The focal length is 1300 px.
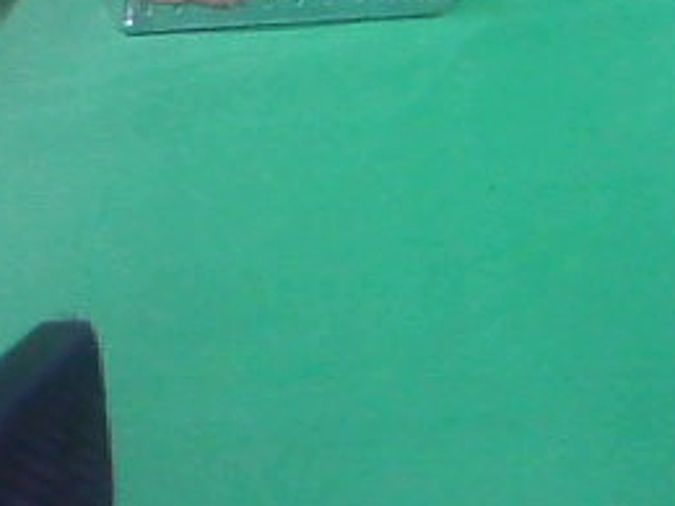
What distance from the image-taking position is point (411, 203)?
415 millimetres

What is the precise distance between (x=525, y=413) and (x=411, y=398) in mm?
33

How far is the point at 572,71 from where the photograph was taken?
434 mm

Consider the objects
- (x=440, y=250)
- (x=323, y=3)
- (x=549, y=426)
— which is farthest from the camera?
(x=323, y=3)

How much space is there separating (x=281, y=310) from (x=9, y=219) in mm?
97

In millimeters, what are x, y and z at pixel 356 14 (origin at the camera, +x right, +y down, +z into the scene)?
(7, -84, 455)

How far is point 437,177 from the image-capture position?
419 mm

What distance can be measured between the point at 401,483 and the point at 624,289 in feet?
0.289

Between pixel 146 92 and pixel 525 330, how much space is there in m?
0.157

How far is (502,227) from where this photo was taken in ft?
1.334

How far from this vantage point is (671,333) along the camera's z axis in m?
0.382

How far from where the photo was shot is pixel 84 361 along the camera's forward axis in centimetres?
11.6

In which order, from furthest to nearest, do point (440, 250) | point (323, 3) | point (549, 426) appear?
point (323, 3) > point (440, 250) > point (549, 426)

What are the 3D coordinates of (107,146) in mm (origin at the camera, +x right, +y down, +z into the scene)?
(-77, -36, 440)

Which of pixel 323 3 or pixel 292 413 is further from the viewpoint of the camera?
pixel 323 3

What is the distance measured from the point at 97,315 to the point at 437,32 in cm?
14.9

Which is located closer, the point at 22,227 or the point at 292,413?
the point at 292,413

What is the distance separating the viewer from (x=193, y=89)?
44.8 centimetres

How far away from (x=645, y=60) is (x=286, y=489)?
185mm

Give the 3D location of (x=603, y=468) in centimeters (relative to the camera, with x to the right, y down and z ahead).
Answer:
(7.3, 5.8, 36.5)

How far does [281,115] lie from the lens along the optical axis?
0.438m

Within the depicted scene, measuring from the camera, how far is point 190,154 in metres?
0.434

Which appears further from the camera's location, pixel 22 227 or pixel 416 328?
pixel 22 227
